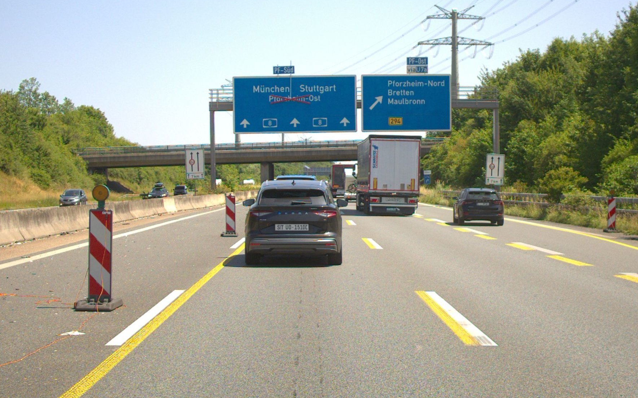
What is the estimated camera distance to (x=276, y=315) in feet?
46.5

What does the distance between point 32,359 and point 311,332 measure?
3144 mm

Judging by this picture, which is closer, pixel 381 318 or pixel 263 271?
pixel 381 318

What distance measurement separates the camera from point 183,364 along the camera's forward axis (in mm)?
10424

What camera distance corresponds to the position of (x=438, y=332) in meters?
12.7

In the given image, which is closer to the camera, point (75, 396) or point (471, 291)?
point (75, 396)

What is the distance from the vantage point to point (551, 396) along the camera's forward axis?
8.86 meters

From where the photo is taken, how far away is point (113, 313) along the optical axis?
14534 millimetres

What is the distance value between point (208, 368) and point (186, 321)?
11.5 ft

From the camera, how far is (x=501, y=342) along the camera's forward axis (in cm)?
1194

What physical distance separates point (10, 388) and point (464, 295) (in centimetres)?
887

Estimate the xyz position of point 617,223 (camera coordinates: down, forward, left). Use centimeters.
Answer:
(85, 4247, -1023)

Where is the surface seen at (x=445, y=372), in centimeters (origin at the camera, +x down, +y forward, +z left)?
(142, 1023, -105)

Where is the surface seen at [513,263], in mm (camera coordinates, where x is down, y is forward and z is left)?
(1246, 24000, -3758)

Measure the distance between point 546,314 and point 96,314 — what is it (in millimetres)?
5350

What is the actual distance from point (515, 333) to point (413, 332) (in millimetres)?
1045

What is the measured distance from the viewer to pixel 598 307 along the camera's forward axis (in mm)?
15712

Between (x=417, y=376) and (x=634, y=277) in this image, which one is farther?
(x=634, y=277)

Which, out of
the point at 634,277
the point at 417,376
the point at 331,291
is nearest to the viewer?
the point at 417,376

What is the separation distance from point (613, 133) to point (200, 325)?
54191mm

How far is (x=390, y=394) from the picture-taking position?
8.93 metres

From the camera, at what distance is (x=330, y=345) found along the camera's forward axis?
1160 cm

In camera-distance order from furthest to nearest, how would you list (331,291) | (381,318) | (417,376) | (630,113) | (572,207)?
(630,113) > (572,207) > (331,291) > (381,318) > (417,376)
